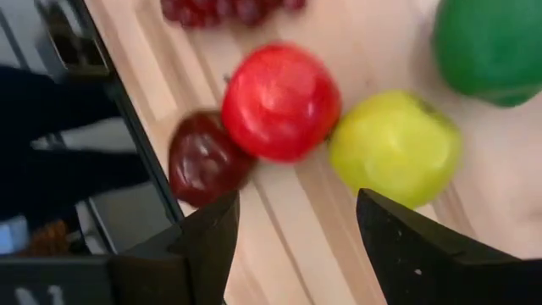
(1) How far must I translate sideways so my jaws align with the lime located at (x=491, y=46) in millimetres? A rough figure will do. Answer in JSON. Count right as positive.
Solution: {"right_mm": 102}
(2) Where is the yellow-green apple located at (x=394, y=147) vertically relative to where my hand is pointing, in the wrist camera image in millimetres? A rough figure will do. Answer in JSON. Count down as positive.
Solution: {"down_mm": -4}
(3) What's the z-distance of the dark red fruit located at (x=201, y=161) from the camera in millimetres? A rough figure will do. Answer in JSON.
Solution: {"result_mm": 206}
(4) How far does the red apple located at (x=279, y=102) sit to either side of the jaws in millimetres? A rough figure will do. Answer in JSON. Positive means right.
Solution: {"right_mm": -5}
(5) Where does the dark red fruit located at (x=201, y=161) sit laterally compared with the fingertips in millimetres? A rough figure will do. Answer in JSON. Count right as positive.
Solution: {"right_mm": -62}
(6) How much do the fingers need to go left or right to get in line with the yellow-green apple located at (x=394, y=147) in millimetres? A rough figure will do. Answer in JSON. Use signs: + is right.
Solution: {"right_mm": 61}
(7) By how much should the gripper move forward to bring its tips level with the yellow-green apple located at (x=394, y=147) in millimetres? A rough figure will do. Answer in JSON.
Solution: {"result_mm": 53}
